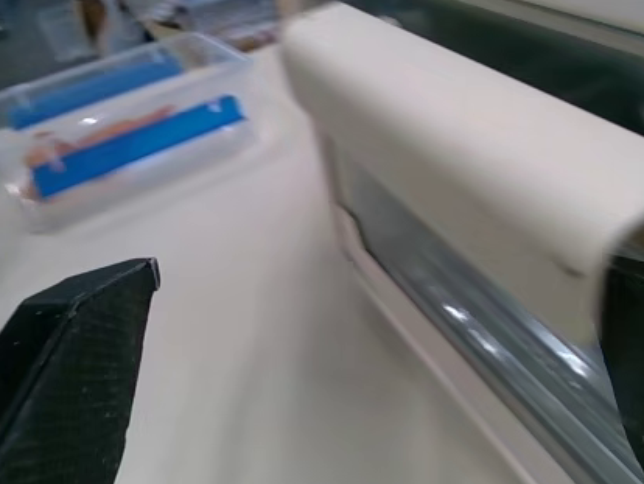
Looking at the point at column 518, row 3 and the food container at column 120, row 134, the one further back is the food container at column 120, row 134.
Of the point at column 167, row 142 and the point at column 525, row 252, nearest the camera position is the point at column 525, row 252.
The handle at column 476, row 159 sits 102 mm from the camera.
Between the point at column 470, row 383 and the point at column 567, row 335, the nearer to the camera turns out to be the point at column 567, row 335.
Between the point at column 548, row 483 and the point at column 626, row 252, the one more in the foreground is the point at column 626, row 252.
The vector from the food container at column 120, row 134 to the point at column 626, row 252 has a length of 389 mm.
